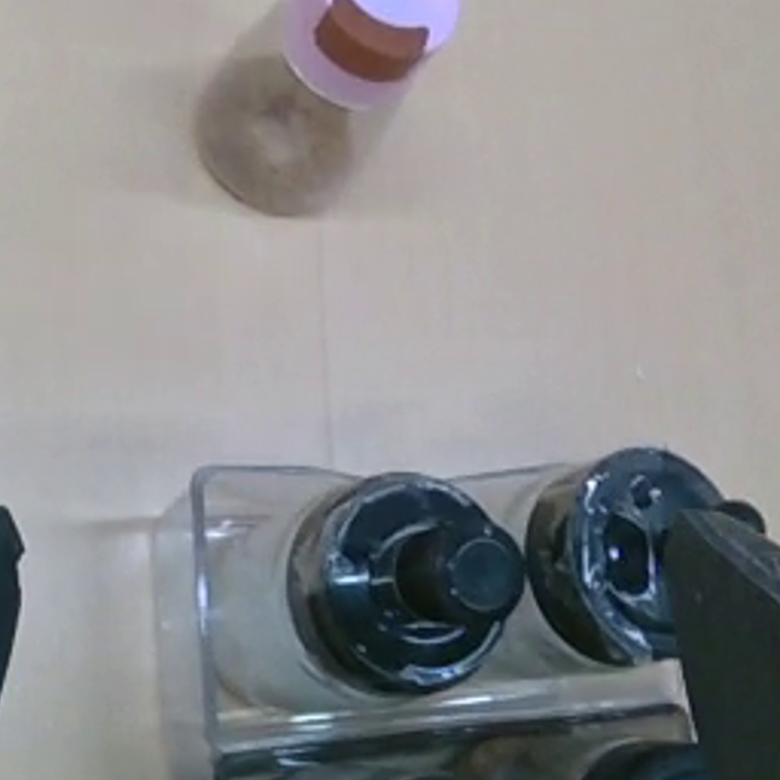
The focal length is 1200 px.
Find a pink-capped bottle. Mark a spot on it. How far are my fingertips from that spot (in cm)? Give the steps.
Where the fingertips would meet: pixel (341, 534), depth ≈ 14.9 cm
Pink-capped bottle: pixel (303, 95), depth ≈ 37.9 cm
Forward = object depth - fingertip depth = 37.9 - 14.9 = 23.0 cm
Right of the fingertips ≈ -2.1 cm
Down from the fingertips ≈ -11.4 cm
Distance = √(forward² + right² + down²) = √(23.0² + (-2.1)² + (-11.4)²) = 25.8 cm
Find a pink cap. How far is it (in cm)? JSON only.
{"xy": [370, 7], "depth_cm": 34.9}
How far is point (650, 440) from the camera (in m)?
0.49
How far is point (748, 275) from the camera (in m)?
0.53
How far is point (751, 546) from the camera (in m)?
0.13
